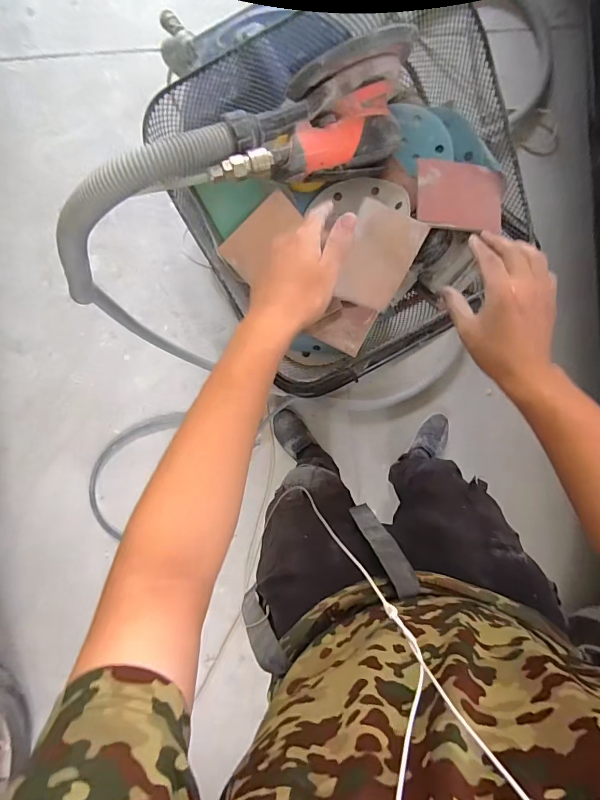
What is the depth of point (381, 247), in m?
0.451
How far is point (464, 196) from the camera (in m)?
0.462
